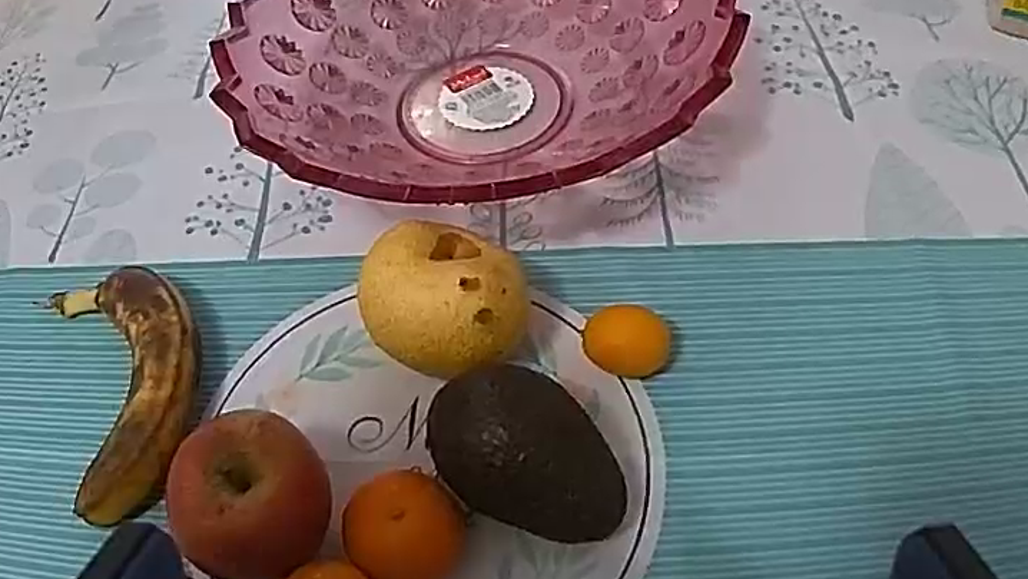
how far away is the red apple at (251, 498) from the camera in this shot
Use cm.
29.0
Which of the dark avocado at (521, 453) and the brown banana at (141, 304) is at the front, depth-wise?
dark avocado
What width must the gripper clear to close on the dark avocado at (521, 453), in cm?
5.5
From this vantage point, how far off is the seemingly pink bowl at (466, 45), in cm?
51.8
